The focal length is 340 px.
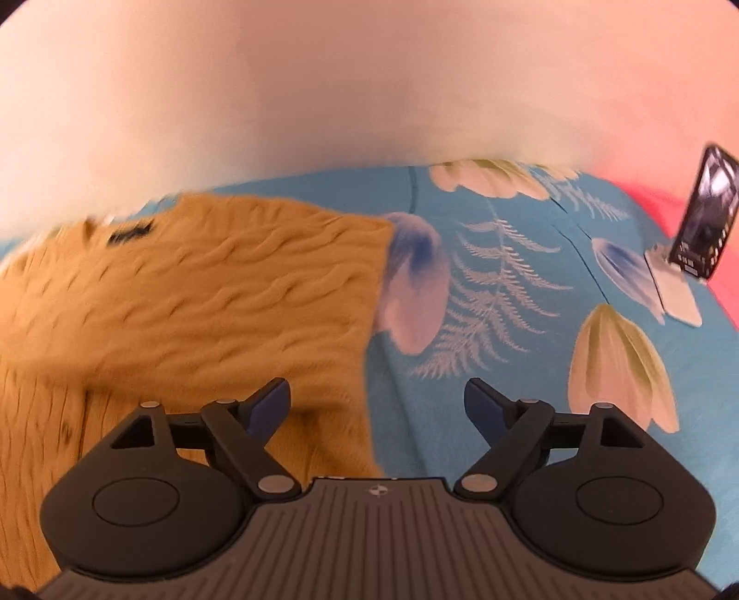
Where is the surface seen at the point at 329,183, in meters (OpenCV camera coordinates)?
(-0.050, -0.148, 0.375)

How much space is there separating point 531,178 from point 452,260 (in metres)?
0.236

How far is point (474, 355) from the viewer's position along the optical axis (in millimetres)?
241

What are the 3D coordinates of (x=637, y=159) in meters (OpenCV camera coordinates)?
(0.476, -0.280, 0.450)

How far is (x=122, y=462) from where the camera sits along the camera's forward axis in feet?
0.182

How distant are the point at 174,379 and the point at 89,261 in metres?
0.189

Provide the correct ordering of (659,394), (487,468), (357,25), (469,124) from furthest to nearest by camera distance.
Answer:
(469,124) > (357,25) > (659,394) > (487,468)

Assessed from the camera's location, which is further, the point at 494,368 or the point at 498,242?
the point at 498,242

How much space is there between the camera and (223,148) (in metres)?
0.365

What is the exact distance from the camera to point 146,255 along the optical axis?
257 millimetres

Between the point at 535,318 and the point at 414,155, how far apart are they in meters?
0.277

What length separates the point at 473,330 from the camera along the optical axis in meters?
0.254

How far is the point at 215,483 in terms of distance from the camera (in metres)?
0.056

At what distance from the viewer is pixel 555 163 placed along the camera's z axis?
46.3 cm

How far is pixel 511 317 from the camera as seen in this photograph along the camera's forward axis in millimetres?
264

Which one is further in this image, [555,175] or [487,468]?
[555,175]

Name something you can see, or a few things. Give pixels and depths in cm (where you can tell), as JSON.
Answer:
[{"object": "sheet", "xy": [508, 286], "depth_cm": 28.4}, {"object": "cardigan", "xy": [208, 300], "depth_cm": 23.1}, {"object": "pale wall", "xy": [324, 83], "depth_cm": 33.2}, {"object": "stand", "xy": [677, 294]}]

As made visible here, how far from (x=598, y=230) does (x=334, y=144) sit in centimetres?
34.4
